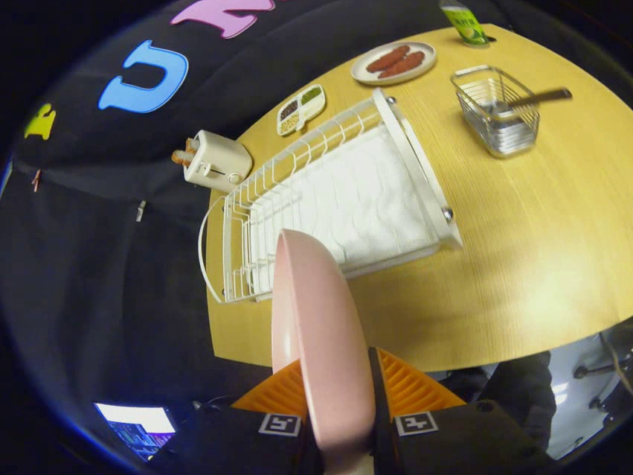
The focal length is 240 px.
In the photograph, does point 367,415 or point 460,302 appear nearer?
point 367,415

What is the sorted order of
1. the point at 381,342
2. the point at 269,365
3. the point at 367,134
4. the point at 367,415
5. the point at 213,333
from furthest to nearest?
1. the point at 213,333
2. the point at 269,365
3. the point at 367,134
4. the point at 381,342
5. the point at 367,415

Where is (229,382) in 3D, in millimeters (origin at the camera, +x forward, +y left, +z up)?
(878, 431, -736)

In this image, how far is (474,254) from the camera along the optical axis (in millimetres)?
238

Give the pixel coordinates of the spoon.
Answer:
(535, 97)

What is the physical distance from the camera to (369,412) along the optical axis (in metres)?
0.065

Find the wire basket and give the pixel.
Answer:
(497, 111)

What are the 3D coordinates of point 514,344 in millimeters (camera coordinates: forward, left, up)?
(177, -214, -133)

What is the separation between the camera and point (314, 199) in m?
0.432

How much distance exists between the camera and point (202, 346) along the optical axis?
883 mm

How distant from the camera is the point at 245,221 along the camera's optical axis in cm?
57.9

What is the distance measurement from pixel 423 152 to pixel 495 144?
111 millimetres

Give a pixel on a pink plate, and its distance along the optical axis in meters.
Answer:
[315,312], 0.091 meters

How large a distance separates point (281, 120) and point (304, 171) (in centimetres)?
26.3

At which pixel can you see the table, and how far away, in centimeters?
[538, 222], 18.6 centimeters

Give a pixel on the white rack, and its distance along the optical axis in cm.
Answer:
(330, 193), 40.8 cm

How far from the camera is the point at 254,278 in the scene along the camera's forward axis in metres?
0.514

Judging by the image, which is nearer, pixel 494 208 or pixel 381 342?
pixel 494 208

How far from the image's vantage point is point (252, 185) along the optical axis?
572 millimetres

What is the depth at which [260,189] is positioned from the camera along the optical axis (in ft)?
1.822

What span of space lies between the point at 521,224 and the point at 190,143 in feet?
2.430

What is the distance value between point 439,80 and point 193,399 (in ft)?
4.633
